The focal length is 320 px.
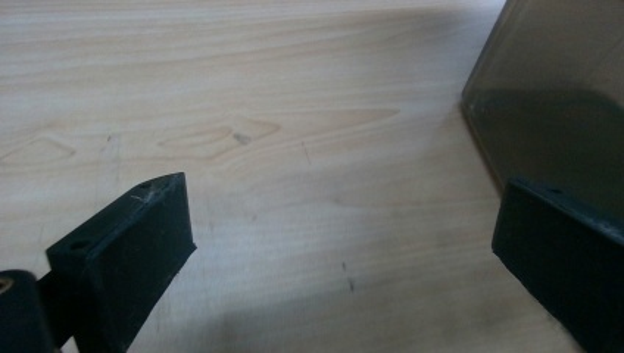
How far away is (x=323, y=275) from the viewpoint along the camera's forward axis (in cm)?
13.3

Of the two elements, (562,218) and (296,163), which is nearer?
(562,218)

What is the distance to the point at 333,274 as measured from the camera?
0.13 meters

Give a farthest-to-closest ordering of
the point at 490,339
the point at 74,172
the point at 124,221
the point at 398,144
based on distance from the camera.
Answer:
the point at 398,144 → the point at 74,172 → the point at 490,339 → the point at 124,221

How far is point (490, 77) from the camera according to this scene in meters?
0.20

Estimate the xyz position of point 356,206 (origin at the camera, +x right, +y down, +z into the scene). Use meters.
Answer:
(0.021, 0.014, 0.152)

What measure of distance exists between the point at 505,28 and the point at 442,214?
4.42 inches

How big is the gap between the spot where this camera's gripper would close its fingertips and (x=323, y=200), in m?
0.04

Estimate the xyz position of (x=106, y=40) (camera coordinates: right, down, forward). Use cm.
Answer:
(-13.0, -8.6, 20.0)

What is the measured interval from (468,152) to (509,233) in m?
0.11

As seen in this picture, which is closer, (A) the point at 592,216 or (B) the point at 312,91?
(A) the point at 592,216

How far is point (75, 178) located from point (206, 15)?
0.477ft

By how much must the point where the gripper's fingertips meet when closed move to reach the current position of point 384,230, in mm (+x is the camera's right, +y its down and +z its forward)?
(24, 17, 34)

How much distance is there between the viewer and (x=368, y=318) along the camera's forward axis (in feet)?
0.41

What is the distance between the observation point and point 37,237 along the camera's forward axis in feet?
0.42

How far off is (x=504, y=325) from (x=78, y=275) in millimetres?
147

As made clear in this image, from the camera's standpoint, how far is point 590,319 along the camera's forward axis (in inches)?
2.53

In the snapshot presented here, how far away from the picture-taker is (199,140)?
164 millimetres

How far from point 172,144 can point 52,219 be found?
59mm

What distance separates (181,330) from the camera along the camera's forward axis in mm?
116

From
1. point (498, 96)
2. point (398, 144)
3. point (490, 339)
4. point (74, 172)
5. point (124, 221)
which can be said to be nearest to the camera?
point (124, 221)

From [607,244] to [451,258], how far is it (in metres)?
0.09

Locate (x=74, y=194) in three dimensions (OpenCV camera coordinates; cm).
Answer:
(-10.6, 0.8, 14.1)

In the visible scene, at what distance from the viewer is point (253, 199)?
149mm

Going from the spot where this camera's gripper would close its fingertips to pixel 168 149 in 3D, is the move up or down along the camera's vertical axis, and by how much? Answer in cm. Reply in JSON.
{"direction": "up", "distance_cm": 2.1}

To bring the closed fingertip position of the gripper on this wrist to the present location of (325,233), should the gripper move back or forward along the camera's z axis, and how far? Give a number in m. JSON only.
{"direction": "forward", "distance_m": 0.030}

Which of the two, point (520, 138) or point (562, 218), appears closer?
point (562, 218)
